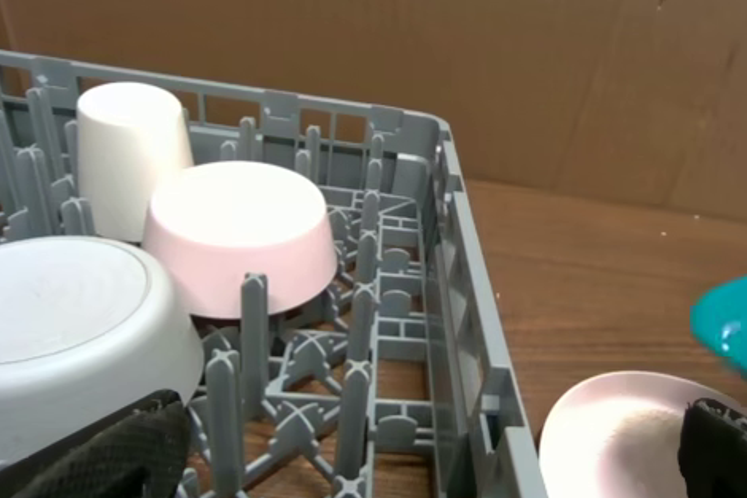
[request] If the white cup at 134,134 must end up exactly halfway across the photo, which way does it travel, left or right?
A: right
B: left
[reply] A
[request] To drag the bowl at 62,336 toward the centre of the photo, which way should it be pulled, right or left?
A: right
B: left
[reply] A
[request] If this image were spun half a turn, would the gripper appear right of the white cup?
A: yes
B: no
[reply] B
